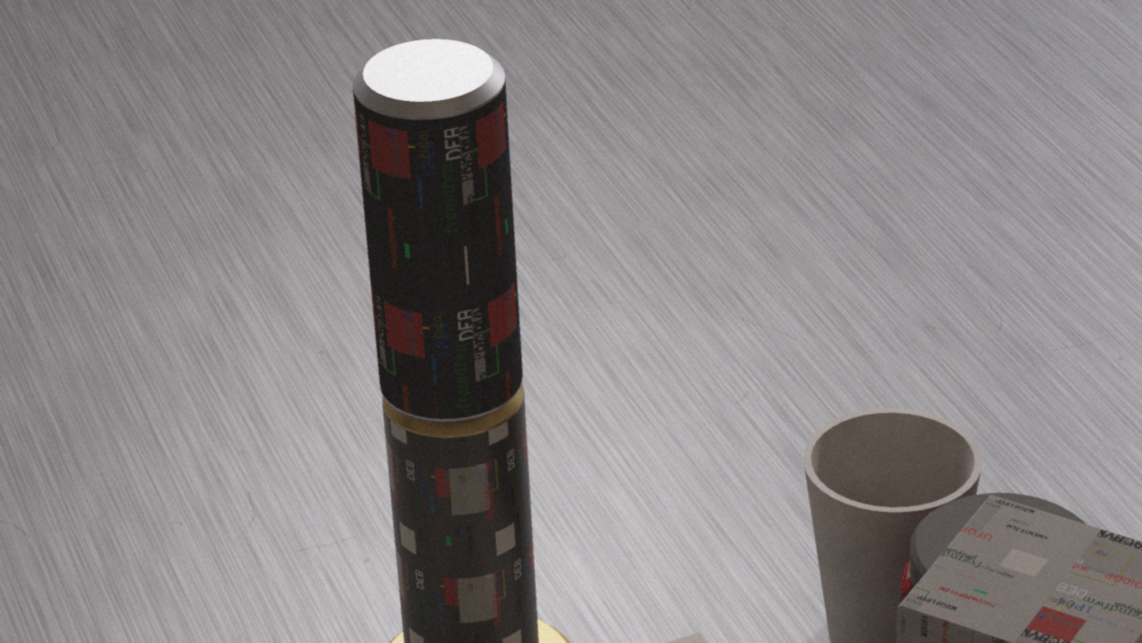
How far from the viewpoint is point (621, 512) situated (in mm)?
1334

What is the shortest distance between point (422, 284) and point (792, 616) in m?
0.286

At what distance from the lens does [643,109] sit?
1.641m

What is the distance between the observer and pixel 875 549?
119.2 cm

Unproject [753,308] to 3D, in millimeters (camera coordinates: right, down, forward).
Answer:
(89, -6, 1469)

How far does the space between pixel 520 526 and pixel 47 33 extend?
2.341ft

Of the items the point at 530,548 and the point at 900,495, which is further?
the point at 900,495

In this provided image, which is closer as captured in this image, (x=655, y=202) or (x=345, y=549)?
(x=345, y=549)

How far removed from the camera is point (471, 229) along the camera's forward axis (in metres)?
1.054

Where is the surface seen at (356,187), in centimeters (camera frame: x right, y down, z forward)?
(-11.2, -7.0, 158.4)

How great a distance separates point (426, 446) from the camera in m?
1.106

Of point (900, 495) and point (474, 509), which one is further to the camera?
point (900, 495)

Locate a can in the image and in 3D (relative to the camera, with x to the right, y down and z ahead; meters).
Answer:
[440,229], at (-0.046, -0.032, 1.050)

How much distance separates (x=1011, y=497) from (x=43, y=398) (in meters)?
0.498

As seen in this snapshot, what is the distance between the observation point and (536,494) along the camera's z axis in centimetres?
134.8

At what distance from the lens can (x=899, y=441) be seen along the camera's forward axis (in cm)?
123.9

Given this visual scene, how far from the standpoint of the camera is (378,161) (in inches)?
41.08

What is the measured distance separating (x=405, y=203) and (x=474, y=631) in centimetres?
19.1
